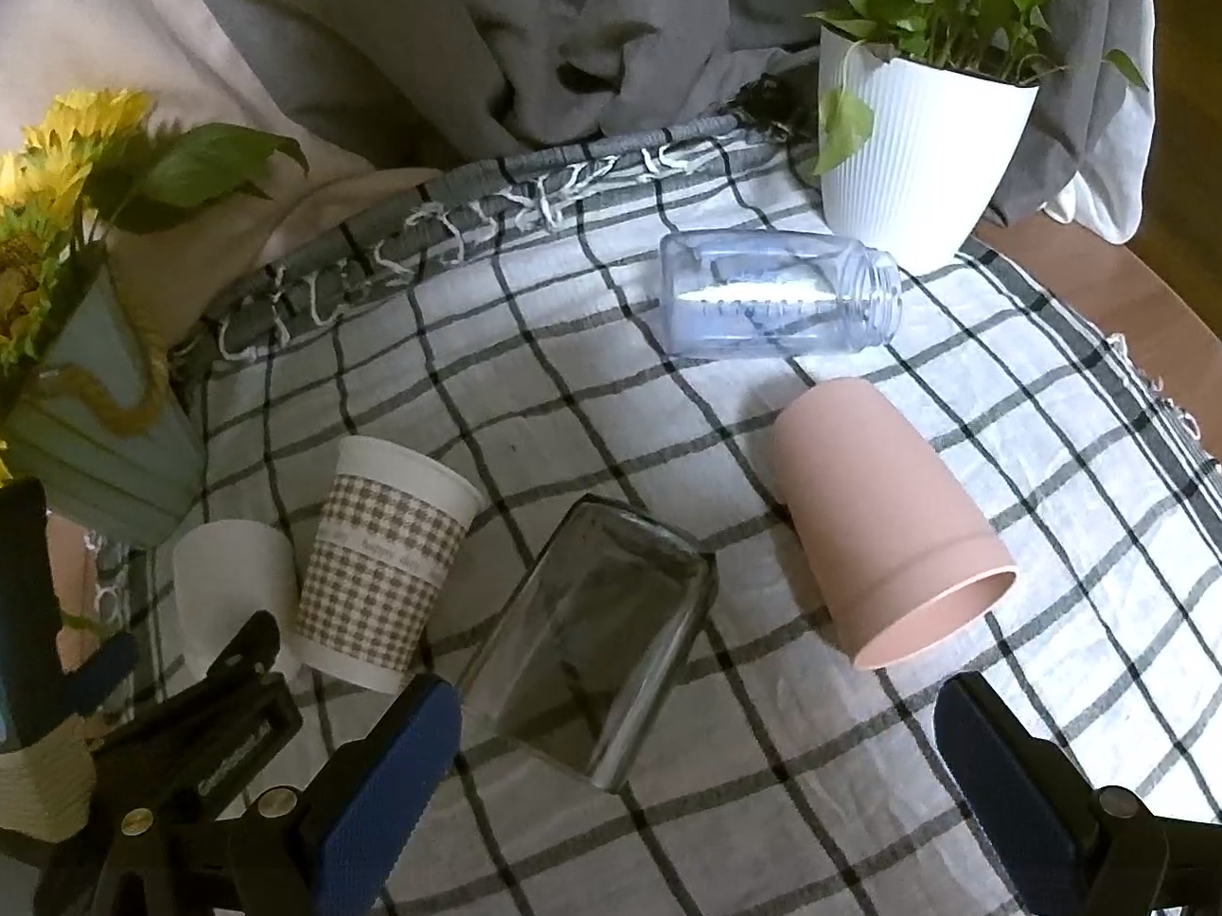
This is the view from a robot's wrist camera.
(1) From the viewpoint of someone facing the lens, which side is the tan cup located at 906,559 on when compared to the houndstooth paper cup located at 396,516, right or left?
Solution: left
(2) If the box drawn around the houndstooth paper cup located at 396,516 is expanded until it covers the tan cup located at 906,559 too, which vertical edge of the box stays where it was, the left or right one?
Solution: left
